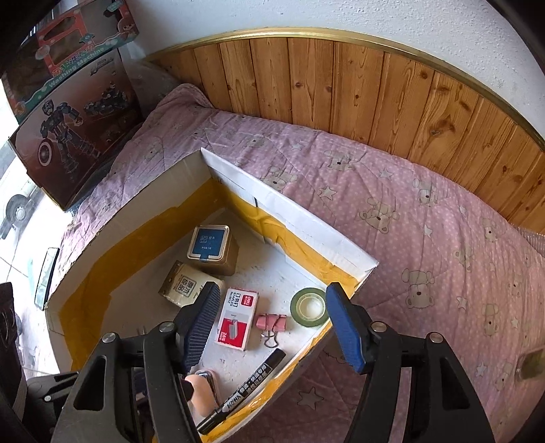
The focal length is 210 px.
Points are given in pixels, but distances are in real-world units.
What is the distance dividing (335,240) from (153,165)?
17.66 inches

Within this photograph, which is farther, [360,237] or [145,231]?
[360,237]

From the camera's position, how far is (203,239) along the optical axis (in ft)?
0.78

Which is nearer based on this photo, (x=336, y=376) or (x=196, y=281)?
(x=336, y=376)

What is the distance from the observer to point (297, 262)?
9.41 inches

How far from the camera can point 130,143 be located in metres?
0.44

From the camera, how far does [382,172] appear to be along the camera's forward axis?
0.34 m

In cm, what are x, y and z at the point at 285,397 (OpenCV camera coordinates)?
(1.4, 18.5, 18.0)

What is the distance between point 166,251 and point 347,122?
1.339 feet

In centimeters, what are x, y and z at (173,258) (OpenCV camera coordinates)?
(-14.4, 4.1, 28.2)

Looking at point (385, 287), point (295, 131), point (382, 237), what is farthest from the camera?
point (295, 131)

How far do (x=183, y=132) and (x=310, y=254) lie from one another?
0.47 meters

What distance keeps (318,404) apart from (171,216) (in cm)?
28.8

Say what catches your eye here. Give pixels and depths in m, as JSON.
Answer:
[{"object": "blue-lidded tin", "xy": [213, 249], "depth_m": 0.231}, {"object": "red staple box", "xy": [237, 319], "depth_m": 0.220}, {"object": "green tape roll", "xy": [309, 307], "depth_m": 0.232}, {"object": "pink binder clip", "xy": [271, 322], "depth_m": 0.224}, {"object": "white cardboard box", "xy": [290, 218], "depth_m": 0.176}, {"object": "wooden headboard", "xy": [375, 92], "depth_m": 0.285}]

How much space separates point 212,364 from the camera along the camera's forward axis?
8.08 inches

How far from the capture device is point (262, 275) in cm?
26.1

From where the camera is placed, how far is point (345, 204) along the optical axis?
0.31 m

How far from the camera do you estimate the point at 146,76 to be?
1.439 ft
